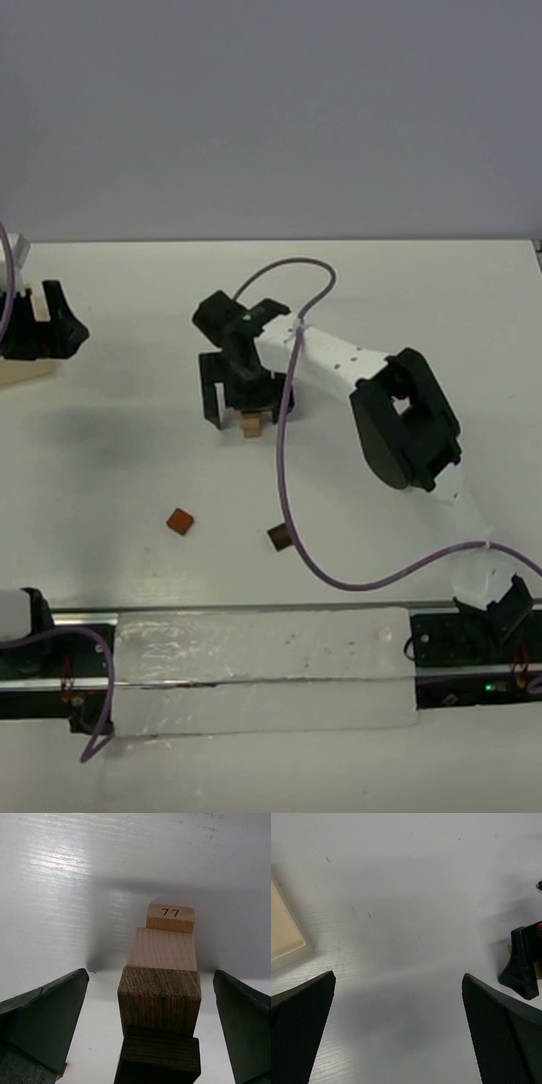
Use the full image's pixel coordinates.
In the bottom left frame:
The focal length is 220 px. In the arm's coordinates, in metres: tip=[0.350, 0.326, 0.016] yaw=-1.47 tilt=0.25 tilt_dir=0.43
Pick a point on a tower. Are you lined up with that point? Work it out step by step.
Tower: pixel (160, 996)
Spot straight below the gripper: (150, 971)
Error right in the image ≈ 0.012 m
Error up in the image ≈ 0.044 m, ignoring height (the point only appears below the landing spot because of the viewpoint)
Image right, in the arm's axes = (cos(yaw), sin(yaw)) = (cos(-1.47), sin(-1.47)) = (0.101, -0.995)
Image up, in the arm's axes = (-sin(yaw), cos(yaw)) = (0.995, 0.101)
Move = error right × image right + error up × image up = 0.012 × (0.101, -0.995) + 0.044 × (0.995, 0.101) = (0.045, -0.007) m
Target = tip + move = (0.350, 0.326) + (0.045, -0.007) = (0.395, 0.319) m
Distance to move = √(0.045² + (-0.007)²) = 0.046 m
Lined up (within 0.02 m)? 0.046 ≥ 0.02, so no
